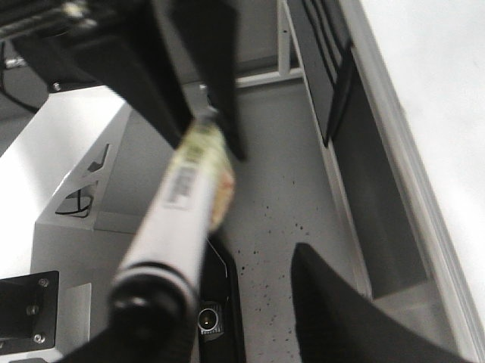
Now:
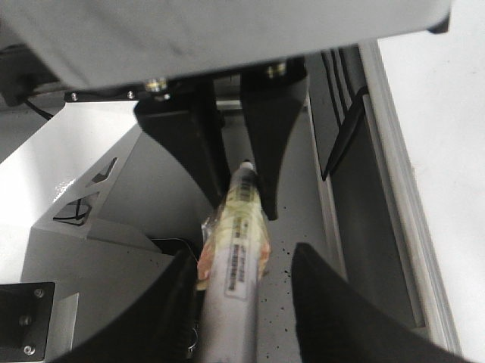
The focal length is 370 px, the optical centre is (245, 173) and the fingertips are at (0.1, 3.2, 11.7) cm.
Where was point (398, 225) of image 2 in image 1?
[398, 177]
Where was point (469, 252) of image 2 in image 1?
[471, 192]
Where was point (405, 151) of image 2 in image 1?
[394, 91]
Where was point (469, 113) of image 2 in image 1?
[456, 40]
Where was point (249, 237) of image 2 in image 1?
[202, 162]
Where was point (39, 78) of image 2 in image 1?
out of view
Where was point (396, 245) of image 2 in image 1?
[402, 202]
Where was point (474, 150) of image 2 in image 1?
[464, 79]
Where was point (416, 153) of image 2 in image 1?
[405, 92]
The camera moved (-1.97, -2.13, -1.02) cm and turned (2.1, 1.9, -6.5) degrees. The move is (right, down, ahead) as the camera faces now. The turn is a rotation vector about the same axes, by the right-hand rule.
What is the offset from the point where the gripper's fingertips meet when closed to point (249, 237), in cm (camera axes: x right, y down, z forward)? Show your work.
Same point in image 1: (202, 162)
Lens distortion: small
Without the rotation = (202, 162) rotated by (-2.1, -1.9, 6.5) degrees = (190, 170)
Shift in y = 170 - 237 = -67 px
Pixels from centre = 170 - 173 = -3 px
Depth = (focal length * move down - pixels from centre * move ahead) / shift = (370 * (-2.13) - (-3) * (-1.02)) / (-67) = (-788.1 - 3.06) / (-67) = -791.16 / (-67) = 11.8 cm
Right of the camera = (x - centre x) * depth / focal length = (249 - 245) * 11.8 / 370 = 0.1 cm
Down from the camera = (y - centre y) * depth / focal length = (237 - 173) * 11.8 / 370 = 2.0 cm
From the fingertips = (right, down, depth) - fingertips = (0.1, 2.0, 11.8) - (0.1, 3.2, 11.7) = (0.0, -1.2, 0.1) cm
If I closed now, would that point be between the fingertips? maybe
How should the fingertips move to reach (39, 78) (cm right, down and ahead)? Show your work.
Same point in image 1: out of view, so can't triangulate
Depth by eye ≈ 14.7 cm
Right of the camera = (x - centre x) * depth / focal length = (39 - 245) * 14.7 / 370 = -8.2 cm
Down from the camera = (y - centre y) * depth / focal length = (78 - 173) * 14.7 / 370 = -3.8 cm
From the fingertips = (right, down, depth) - fingertips = (-8.2, -3.8, 14.7) - (0.1, 3.2, 11.7) = (-8.3, -7.0, 3.0) cm
If I closed now, would that point be between the fingertips? no
